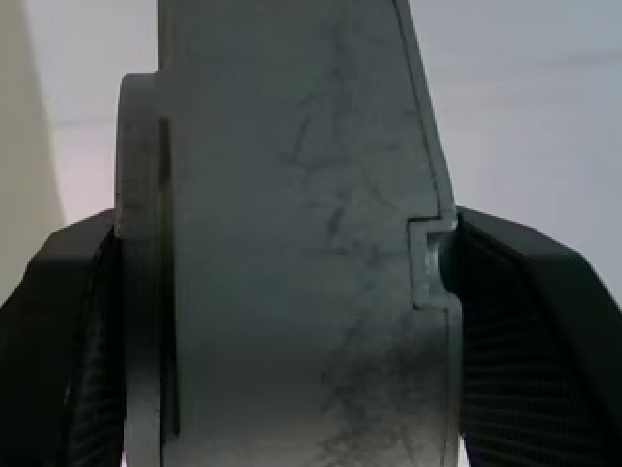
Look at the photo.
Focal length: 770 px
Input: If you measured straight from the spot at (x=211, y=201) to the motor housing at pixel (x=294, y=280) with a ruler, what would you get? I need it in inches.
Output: Approximately 0.5 in.
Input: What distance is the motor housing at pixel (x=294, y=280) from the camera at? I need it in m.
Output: I'd estimate 0.080 m.
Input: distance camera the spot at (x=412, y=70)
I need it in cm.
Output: 9.3 cm or so.
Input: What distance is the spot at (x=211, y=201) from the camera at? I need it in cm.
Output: 8.1 cm or so.
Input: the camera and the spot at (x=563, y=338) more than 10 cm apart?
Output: nope
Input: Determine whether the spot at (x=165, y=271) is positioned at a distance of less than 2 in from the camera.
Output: nope
